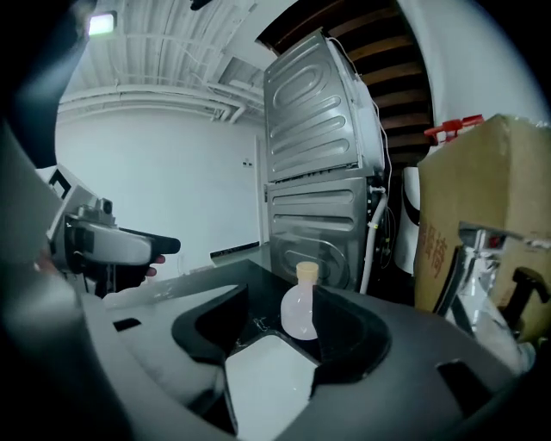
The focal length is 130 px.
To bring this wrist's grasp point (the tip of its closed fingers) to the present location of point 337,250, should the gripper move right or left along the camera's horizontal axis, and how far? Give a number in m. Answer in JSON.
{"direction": "right", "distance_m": 0.228}

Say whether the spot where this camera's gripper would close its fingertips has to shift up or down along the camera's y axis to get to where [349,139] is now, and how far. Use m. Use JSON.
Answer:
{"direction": "up", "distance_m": 0.324}

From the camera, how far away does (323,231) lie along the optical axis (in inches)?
18.94

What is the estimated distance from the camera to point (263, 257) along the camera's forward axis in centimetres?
216.1

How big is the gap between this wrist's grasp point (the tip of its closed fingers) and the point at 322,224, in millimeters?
418

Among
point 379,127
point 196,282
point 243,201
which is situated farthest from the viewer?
point 243,201

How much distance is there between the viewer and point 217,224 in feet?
6.20

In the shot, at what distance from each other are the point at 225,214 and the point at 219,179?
1.824 feet

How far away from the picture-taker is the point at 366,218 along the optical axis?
362 mm

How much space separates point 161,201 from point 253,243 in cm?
159.2

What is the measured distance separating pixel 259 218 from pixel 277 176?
1.76 meters

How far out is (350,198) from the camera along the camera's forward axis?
1.277ft

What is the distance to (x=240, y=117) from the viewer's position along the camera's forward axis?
1920 millimetres

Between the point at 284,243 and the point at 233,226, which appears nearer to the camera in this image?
the point at 284,243

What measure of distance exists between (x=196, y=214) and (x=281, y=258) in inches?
61.63

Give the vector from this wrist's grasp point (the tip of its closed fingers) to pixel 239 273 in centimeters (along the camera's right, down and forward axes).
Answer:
(-10.3, 10.3, 25.8)

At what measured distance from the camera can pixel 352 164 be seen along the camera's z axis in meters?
0.37

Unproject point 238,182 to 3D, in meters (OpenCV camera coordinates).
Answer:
(-0.621, -0.642, 2.051)

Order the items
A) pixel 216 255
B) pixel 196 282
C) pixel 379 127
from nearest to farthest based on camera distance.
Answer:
1. pixel 196 282
2. pixel 379 127
3. pixel 216 255

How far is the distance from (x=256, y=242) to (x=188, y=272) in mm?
1245

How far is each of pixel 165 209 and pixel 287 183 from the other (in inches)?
67.85

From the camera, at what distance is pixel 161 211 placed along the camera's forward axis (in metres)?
1.38

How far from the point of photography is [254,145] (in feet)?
7.09

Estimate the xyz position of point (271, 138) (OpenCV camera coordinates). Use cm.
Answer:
(-2.6, -43.7, 61.9)

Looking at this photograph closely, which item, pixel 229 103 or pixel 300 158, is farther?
pixel 229 103

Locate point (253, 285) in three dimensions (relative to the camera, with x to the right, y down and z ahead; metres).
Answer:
(-0.059, 0.164, 0.309)

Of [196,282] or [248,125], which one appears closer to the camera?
[196,282]
